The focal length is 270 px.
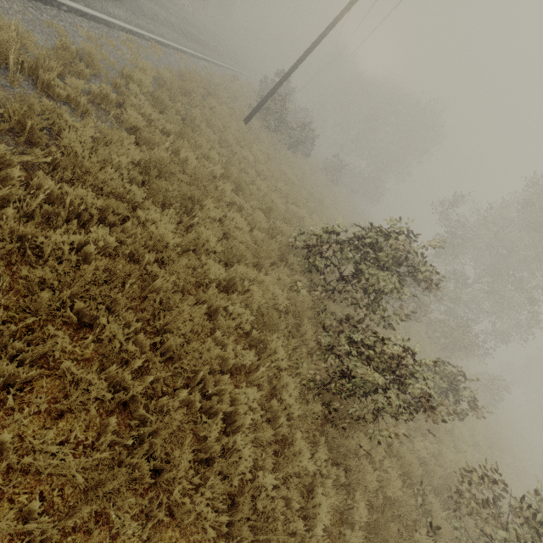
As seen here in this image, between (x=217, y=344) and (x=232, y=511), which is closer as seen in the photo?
(x=232, y=511)

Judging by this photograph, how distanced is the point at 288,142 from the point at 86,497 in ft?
73.6

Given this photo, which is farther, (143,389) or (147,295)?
(147,295)

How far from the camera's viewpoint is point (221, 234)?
623 cm

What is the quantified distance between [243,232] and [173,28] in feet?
54.3

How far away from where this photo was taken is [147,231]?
4.43 metres

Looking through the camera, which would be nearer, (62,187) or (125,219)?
(62,187)

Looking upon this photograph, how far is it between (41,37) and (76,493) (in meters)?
8.47

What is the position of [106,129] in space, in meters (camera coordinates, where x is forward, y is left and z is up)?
(5.56, 3.38, 2.91)

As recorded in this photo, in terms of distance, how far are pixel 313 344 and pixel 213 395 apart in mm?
2913

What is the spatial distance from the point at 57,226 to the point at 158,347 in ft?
7.04

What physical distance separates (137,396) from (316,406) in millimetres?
2940

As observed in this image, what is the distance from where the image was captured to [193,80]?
11.4 m

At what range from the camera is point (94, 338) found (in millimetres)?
3115

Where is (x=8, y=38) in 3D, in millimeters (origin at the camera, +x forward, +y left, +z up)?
(4305, 4177, 3693)

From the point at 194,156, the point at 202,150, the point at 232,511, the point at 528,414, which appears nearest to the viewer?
the point at 232,511

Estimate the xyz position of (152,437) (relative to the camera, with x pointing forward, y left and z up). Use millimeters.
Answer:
(3070, 1348, -1876)

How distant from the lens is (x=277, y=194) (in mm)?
11516

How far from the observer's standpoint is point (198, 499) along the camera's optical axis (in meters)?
2.43

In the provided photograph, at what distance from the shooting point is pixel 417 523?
5.23 metres

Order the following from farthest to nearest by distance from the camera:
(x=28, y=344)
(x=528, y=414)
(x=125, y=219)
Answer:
(x=528, y=414) → (x=125, y=219) → (x=28, y=344)
